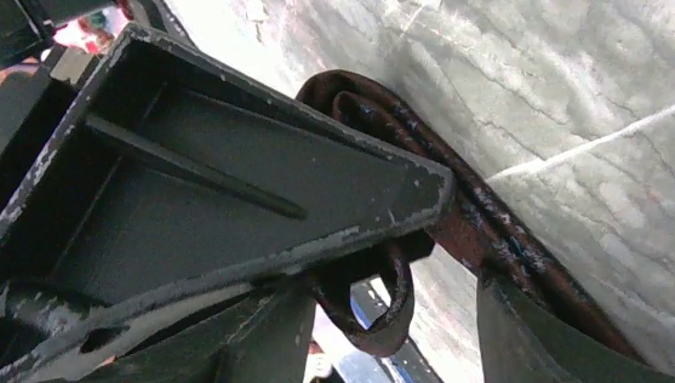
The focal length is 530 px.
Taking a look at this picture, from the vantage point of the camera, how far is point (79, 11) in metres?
0.46

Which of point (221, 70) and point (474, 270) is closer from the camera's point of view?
point (221, 70)

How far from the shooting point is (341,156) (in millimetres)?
128

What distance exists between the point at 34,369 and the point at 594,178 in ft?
0.36

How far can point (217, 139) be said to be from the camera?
0.13 meters

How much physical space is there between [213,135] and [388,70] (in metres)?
0.05

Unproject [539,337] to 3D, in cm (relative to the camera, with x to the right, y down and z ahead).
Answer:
(3.5, 2.5, 8.6)

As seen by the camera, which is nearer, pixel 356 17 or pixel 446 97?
pixel 446 97

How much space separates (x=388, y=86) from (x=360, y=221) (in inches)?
1.78

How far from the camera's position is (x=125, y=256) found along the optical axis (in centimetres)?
12.4

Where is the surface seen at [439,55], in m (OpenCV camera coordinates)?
(0.023, -0.031, 0.117)

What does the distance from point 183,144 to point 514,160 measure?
0.08 meters

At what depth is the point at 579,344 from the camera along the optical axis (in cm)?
8.2

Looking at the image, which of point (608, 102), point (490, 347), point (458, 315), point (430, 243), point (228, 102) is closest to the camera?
point (608, 102)

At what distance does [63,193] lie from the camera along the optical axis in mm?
120

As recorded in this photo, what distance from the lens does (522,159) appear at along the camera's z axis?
4.28 inches

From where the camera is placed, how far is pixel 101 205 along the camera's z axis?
128mm

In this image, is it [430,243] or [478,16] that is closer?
[478,16]

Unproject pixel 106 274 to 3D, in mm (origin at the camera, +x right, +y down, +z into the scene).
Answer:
(-50, 18, 123)

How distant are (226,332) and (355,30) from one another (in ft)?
0.30

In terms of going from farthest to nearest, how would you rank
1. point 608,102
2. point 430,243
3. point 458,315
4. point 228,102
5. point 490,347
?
point 458,315 > point 430,243 > point 228,102 > point 490,347 > point 608,102

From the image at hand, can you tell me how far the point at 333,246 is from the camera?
0.392 ft
